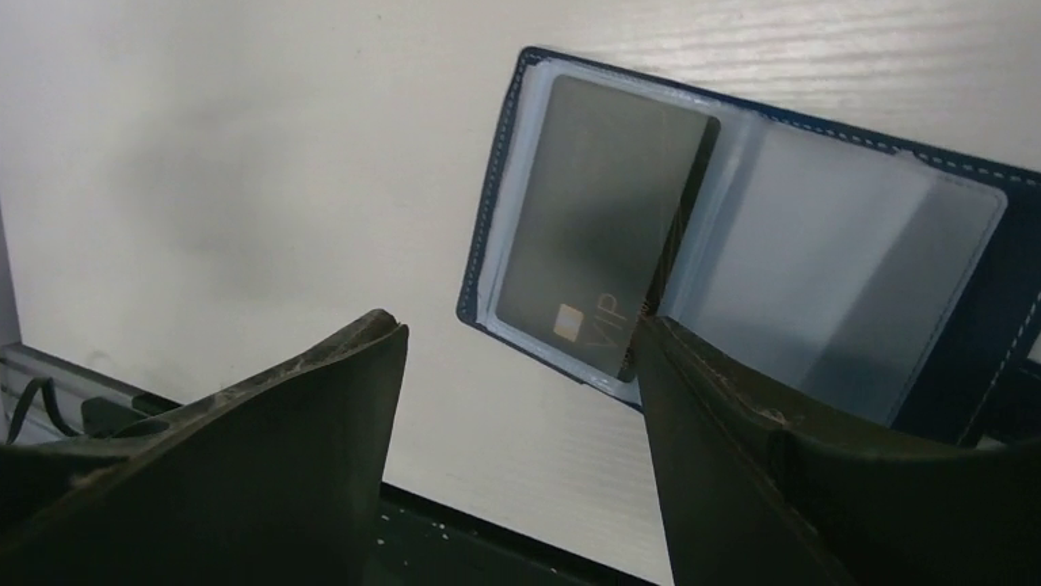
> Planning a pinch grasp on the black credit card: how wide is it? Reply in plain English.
Around 0.054 m, I'd say.
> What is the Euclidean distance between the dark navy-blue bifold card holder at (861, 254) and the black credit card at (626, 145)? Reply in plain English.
Roughly 0.071 m in a straight line.
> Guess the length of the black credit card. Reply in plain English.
close to 0.087 m
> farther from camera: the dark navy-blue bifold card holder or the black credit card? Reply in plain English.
The black credit card is further away.
